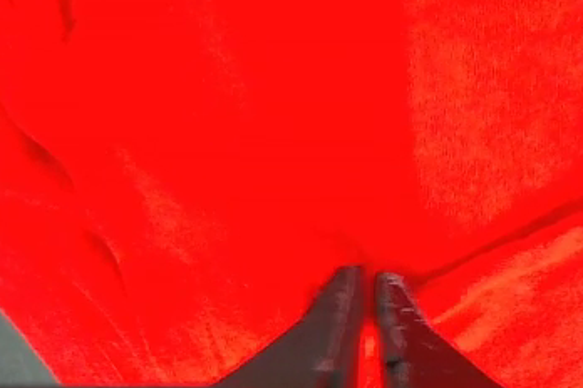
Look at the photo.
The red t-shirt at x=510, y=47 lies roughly 61 mm from the fingertips.
